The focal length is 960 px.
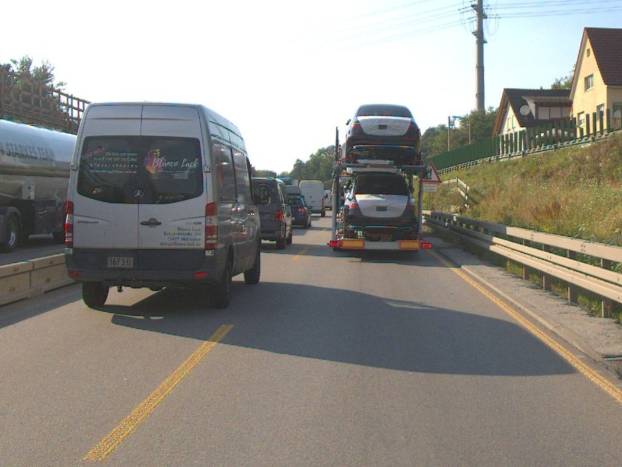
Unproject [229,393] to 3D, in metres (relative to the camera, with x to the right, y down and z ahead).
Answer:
(-0.64, 1.21, 7.73)

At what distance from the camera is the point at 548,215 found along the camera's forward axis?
3029 cm

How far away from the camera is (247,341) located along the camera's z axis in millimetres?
10408

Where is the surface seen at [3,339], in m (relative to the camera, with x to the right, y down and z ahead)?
(-3.26, 1.07, 10.53)

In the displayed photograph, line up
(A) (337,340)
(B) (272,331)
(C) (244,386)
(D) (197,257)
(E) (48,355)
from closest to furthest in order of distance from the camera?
(C) (244,386) → (E) (48,355) → (A) (337,340) → (B) (272,331) → (D) (197,257)

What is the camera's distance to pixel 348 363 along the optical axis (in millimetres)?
9036

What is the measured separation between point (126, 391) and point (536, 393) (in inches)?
128

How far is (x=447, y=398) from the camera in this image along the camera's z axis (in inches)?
292

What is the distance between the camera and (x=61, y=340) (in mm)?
10374

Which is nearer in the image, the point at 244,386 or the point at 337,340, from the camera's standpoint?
the point at 244,386

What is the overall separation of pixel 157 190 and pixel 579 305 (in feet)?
20.2

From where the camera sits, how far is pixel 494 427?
6584 millimetres

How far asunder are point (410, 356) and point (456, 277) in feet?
30.5

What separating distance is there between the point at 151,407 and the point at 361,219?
52.5 feet

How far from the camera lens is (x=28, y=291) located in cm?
1417

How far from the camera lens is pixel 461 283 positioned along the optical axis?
682 inches

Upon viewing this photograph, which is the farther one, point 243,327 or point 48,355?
point 243,327

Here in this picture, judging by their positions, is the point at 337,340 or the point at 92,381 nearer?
the point at 92,381

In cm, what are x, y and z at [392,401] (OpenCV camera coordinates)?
(63, 122, 734)

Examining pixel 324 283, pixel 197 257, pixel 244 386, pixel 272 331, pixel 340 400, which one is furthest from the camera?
pixel 324 283

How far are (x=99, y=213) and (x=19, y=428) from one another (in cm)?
547

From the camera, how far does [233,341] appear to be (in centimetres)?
1027

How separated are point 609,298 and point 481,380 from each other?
15.4 ft
